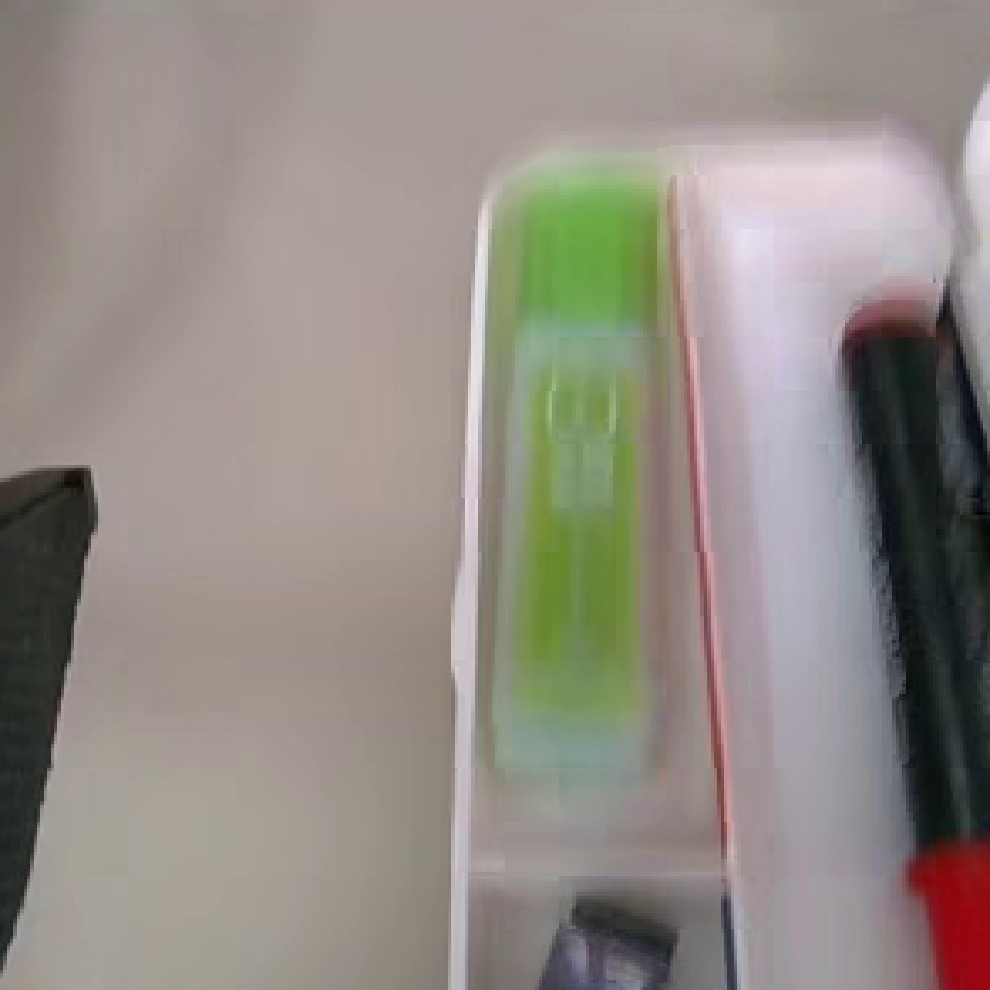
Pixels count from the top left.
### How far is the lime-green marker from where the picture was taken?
I'd estimate 0.201 m.

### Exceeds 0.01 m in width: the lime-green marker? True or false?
True

